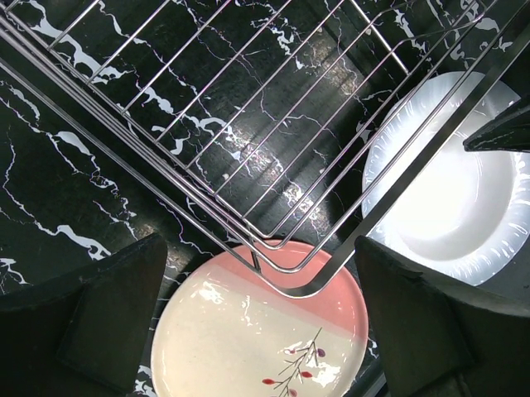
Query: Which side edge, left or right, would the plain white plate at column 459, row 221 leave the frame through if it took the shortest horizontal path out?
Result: right
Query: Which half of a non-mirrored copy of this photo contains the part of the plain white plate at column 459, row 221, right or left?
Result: right
